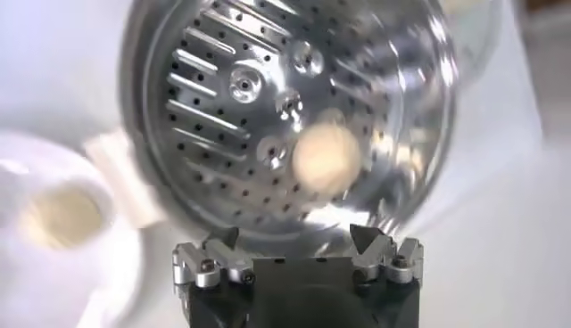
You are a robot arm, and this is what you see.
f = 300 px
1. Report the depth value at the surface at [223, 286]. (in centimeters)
~14.3 cm
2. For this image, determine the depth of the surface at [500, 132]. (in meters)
~0.607 m
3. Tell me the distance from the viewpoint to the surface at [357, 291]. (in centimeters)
~14.2 cm
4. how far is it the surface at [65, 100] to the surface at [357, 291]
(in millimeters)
~414 mm
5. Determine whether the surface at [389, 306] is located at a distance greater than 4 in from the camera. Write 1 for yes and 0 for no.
1
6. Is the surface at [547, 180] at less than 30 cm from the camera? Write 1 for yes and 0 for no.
0
